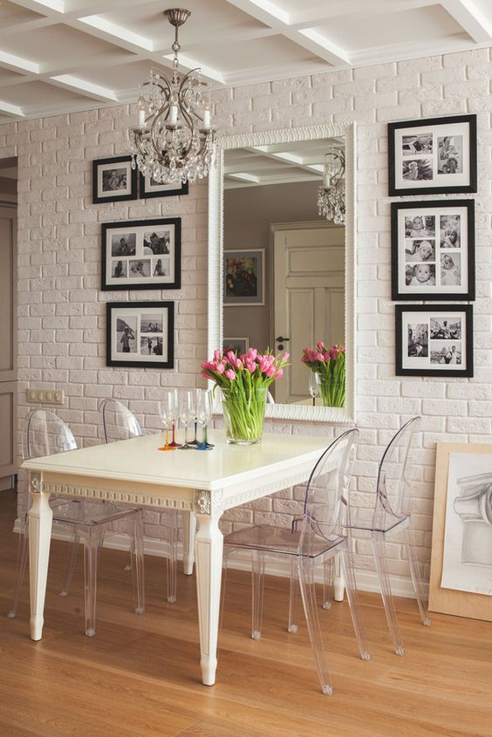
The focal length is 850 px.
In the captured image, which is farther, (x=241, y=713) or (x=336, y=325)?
(x=336, y=325)

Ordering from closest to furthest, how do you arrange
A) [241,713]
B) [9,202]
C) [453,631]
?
[241,713]
[453,631]
[9,202]

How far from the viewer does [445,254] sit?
3.94m

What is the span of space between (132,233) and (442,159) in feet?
5.94

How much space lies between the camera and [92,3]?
3.44 m

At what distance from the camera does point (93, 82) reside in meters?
4.56

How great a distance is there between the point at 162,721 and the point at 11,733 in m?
0.47

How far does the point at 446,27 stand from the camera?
373 cm

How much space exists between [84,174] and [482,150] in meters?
2.34

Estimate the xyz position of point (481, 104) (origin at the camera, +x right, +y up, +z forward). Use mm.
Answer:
(1065, 1197, 3857)

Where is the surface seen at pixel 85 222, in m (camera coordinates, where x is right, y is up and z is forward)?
(-0.94, 0.86, 5.02)

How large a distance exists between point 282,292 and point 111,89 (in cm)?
151

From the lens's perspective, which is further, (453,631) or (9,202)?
(9,202)

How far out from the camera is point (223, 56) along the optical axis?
412 centimetres

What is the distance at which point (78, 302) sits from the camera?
16.6ft

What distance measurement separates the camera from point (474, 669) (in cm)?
320

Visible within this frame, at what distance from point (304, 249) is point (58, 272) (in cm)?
167

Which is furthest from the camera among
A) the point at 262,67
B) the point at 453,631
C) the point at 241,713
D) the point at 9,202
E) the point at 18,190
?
the point at 9,202

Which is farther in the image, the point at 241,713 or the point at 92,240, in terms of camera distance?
the point at 92,240

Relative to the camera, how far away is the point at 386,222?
4.08 meters

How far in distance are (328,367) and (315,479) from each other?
121cm

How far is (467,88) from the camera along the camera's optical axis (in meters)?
3.88

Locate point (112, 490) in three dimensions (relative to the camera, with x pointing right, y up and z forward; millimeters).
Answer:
(-504, -463, 3227)
